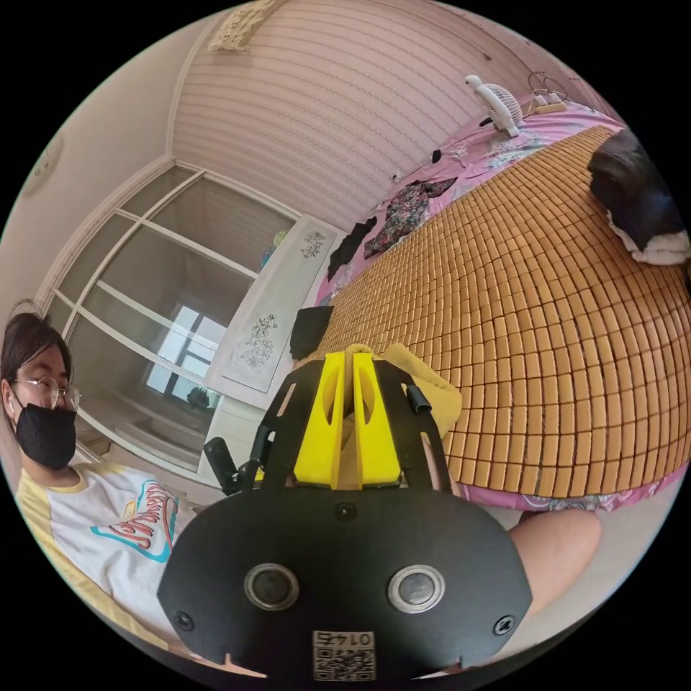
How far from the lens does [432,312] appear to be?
1.480 ft

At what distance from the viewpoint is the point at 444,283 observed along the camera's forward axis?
45.4 cm

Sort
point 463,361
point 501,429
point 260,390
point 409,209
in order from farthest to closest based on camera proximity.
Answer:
point 260,390
point 409,209
point 463,361
point 501,429

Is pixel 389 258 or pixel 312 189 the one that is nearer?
pixel 389 258

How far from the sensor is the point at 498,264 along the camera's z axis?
0.321 m

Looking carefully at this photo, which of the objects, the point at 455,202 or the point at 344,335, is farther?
the point at 344,335

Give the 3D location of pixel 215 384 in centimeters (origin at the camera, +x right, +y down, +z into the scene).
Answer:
(-84.3, 20.9, 114.0)

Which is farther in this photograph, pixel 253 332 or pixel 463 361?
pixel 253 332

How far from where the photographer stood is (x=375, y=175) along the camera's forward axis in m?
1.317

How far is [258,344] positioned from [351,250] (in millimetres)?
944

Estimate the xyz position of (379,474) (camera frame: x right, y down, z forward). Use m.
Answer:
(0.011, 0.040, 0.057)

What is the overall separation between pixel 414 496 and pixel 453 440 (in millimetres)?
294

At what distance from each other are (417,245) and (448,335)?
1.416 feet

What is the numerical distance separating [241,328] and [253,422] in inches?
26.13

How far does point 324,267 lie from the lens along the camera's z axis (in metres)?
1.684

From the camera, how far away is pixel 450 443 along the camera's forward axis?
10.89 inches

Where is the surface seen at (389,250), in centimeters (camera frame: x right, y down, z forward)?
(19.7, -45.5, 83.3)

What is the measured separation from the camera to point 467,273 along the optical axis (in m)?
0.396

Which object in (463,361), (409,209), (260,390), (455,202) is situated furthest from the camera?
(260,390)

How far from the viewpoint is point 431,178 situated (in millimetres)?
762

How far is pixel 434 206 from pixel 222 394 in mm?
1522

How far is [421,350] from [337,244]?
5.752ft

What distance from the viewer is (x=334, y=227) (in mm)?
1847
